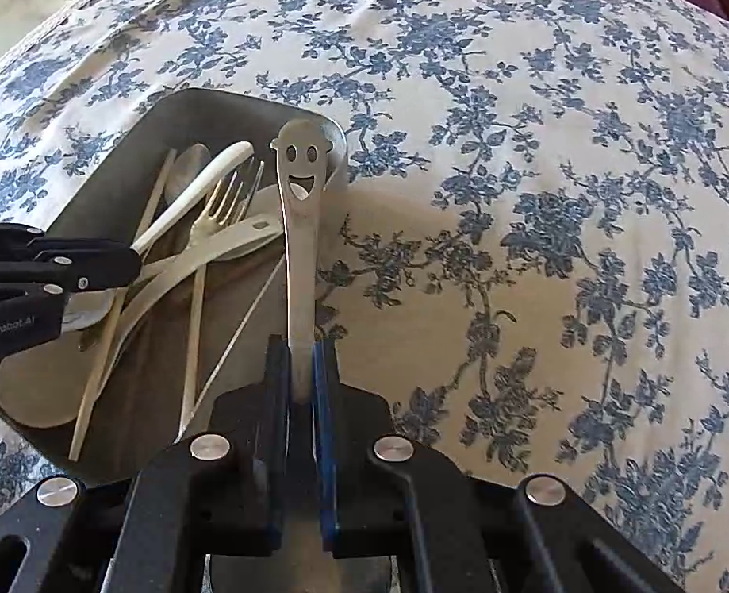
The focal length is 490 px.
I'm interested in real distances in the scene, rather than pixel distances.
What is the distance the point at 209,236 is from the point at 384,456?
0.188 meters

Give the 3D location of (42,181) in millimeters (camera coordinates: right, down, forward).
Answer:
(-233, -79, 292)

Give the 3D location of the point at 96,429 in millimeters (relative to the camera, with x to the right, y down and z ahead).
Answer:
(-126, 69, 205)

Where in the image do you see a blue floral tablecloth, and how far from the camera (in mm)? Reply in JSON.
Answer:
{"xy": [581, 174], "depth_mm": 296}

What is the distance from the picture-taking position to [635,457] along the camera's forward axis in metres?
0.211

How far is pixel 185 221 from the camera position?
0.268 meters

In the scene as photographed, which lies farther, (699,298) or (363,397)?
(699,298)

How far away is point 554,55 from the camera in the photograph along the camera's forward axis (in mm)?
361

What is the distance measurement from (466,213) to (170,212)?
0.543 feet

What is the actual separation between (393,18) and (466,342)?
30.1cm

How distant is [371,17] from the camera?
38.2 cm

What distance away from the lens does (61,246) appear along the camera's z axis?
0.582ft

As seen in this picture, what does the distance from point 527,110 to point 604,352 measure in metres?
0.181

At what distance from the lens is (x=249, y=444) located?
86 mm

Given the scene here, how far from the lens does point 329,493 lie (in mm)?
78

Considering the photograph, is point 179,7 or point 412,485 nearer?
point 412,485

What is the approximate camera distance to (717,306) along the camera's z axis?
248 millimetres

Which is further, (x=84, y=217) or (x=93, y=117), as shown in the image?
(x=93, y=117)

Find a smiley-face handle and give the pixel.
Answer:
(301,190)
